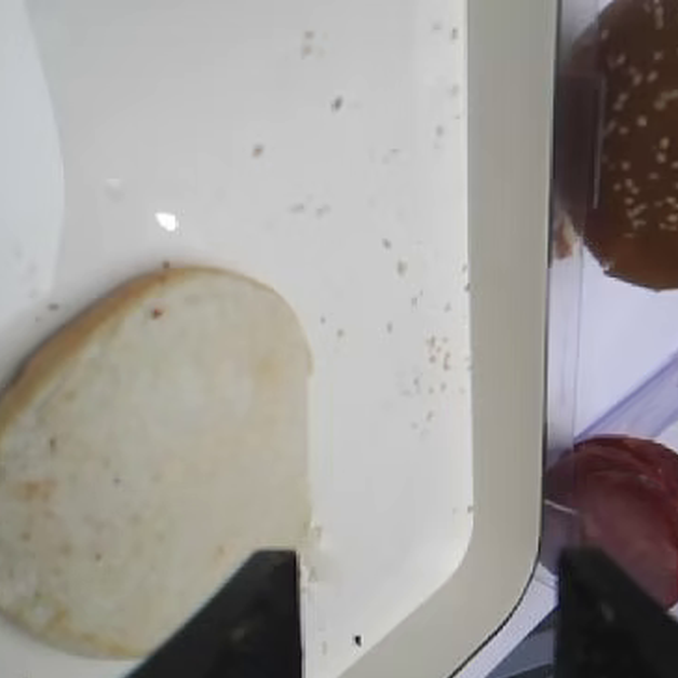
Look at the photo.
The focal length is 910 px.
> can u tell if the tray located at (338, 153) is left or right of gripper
left
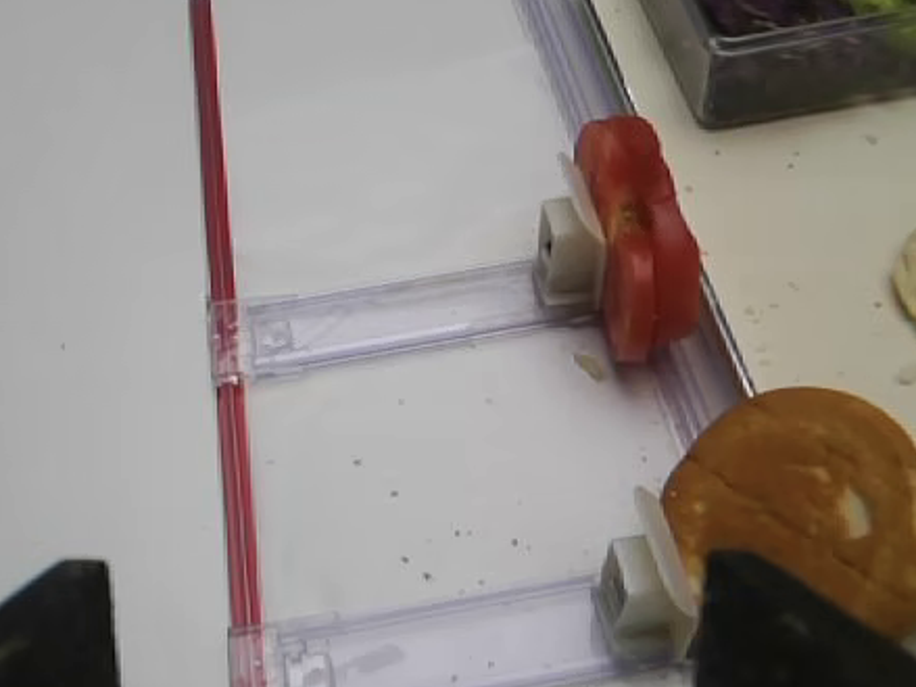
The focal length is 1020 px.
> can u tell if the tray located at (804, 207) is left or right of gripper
right
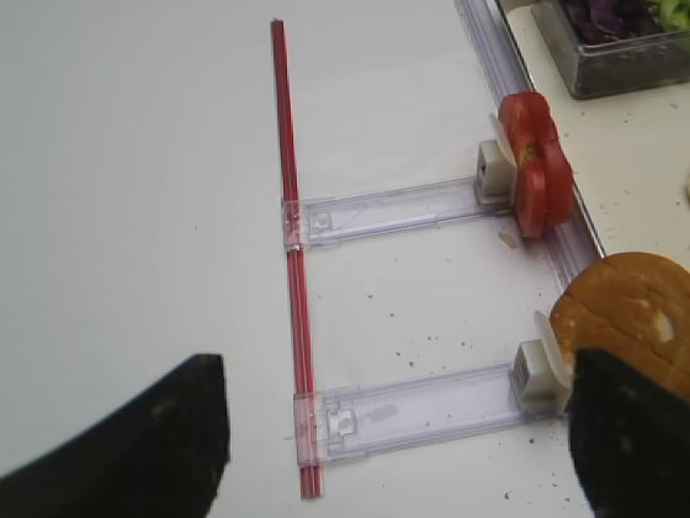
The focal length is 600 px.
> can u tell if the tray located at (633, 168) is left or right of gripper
right
